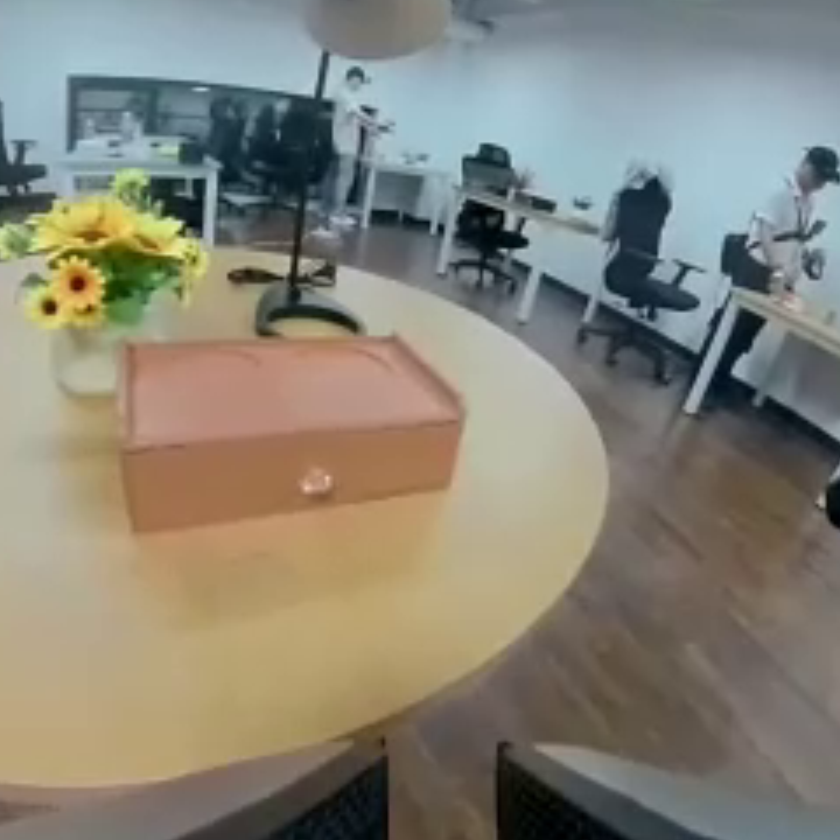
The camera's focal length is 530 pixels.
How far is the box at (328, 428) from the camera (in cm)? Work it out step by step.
Actual size ≈ 23.1 cm
Endpoints: (120, 438), (462, 422)
Apparent size = √((462 − 120)² + (438 − 422)²) = 342 px
Depth = focal length × actual size / apparent size = 530 × 23.1 / 342 = 35.8 cm
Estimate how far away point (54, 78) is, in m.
3.488
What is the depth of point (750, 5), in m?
2.796
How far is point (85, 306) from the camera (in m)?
0.325
